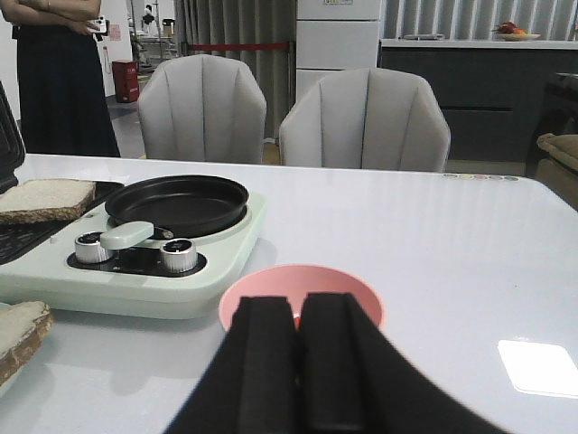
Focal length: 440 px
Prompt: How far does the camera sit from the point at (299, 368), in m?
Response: About 0.090 m

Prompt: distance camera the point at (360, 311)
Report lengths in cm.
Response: About 10.2 cm

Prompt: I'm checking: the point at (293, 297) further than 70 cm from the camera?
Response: No

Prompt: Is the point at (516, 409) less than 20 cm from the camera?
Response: No

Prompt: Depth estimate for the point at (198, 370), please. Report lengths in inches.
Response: About 14.7 in

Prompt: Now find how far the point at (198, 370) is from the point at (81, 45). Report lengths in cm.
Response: About 216.8 cm

